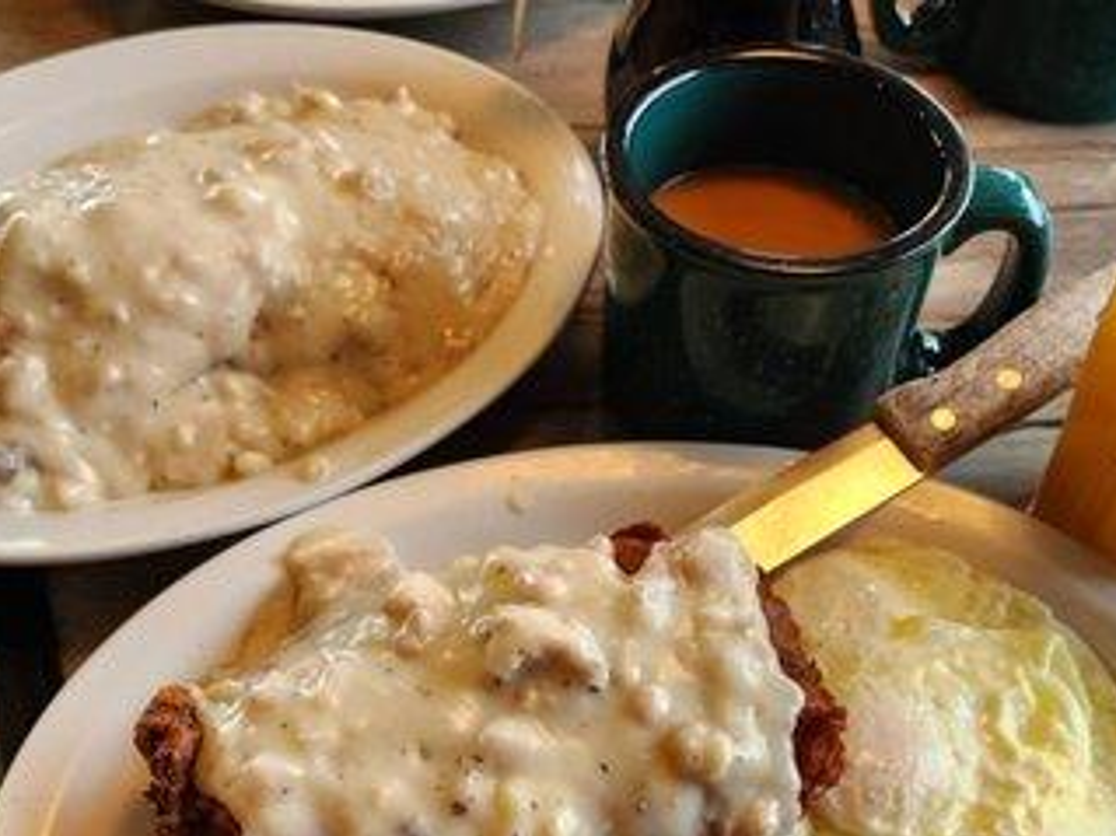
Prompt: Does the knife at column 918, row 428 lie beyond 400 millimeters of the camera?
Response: Yes.

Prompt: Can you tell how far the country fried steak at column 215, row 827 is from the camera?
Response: Around 502 millimeters.

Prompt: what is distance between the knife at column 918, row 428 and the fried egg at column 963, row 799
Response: Around 90 millimeters.

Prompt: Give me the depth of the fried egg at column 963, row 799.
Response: Around 538 millimeters.

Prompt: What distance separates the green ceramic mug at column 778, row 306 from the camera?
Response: Around 559 millimeters.

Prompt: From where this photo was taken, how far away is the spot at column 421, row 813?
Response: Around 499 millimeters.

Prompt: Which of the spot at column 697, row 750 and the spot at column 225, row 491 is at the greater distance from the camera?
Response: The spot at column 225, row 491.

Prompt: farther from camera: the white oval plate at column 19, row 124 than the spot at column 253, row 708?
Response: Yes.

